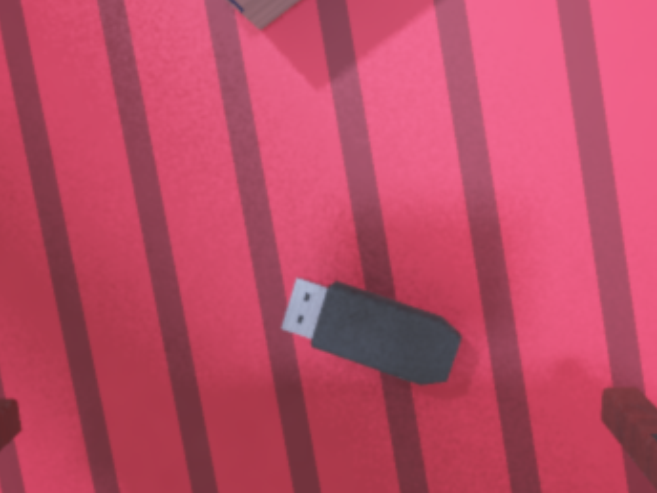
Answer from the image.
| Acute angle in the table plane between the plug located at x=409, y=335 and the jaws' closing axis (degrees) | 19 |
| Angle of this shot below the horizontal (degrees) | 78 |
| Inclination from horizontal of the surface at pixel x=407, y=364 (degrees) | 0 |
